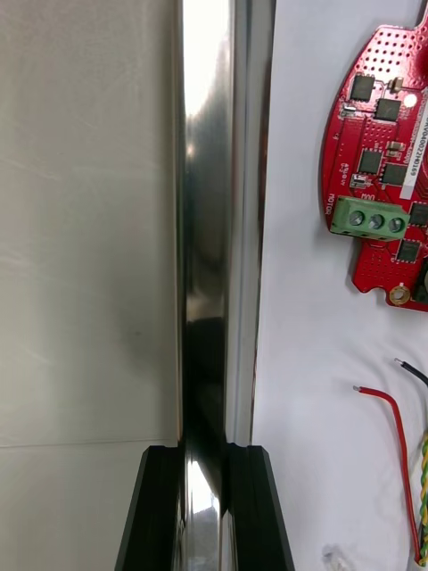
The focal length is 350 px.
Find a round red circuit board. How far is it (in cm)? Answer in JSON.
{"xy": [379, 177], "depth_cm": 10.7}
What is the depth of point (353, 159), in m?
0.105
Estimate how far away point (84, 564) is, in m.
0.146
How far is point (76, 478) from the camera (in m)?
0.134
